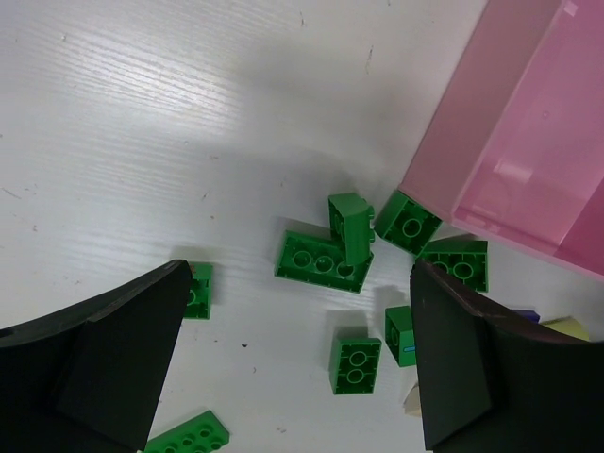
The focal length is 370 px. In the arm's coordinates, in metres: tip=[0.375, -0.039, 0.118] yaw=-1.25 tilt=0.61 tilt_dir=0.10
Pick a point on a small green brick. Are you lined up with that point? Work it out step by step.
Small green brick: pixel (403, 224)
Spot straight below the gripper: (269, 209)
Gap right in the image ≈ 0.085 m
Gap up in the image ≈ -0.006 m
Image right, in the arm's axes = (cos(yaw), sin(yaw)) = (cos(-1.25), sin(-1.25)) = (0.315, -0.949)
Image up, in the arm's axes = (-sin(yaw), cos(yaw)) = (0.949, 0.315)
Move = gap right * image right + gap up * image up = 0.085 * (0.315, -0.949) + (-0.006) * (0.949, 0.315) = (0.021, -0.083) m
Target = tip + move = (0.375, -0.039) + (0.021, -0.083) = (0.396, -0.122) m
Length of the move = sqrt(0.021^2 + (-0.083)^2) = 0.086 m
Lined up (within 0.02 m)? 0.086 >= 0.02, so no
